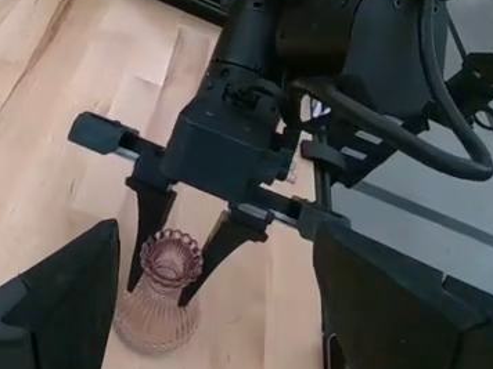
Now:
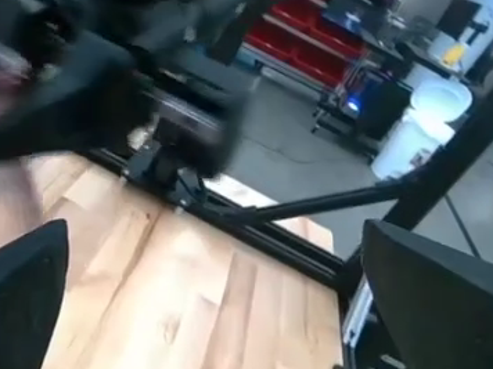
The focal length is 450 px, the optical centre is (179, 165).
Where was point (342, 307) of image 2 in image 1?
hidden
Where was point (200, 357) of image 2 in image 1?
hidden
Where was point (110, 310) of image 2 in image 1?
[12, 100]
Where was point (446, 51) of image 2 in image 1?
out of view
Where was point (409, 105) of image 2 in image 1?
out of view
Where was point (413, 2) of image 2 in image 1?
out of view
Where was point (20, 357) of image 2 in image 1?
on the gripper
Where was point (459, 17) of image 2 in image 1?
out of view
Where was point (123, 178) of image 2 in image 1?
out of view
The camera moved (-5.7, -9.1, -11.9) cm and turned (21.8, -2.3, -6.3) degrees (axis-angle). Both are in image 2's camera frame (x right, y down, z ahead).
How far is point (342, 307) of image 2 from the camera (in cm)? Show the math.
Match in image 1: hidden, so can't triangulate
Depth ≈ 74.1 cm
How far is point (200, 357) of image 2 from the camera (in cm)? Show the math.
Match in image 1: hidden, so can't triangulate
Depth ≈ 54.3 cm
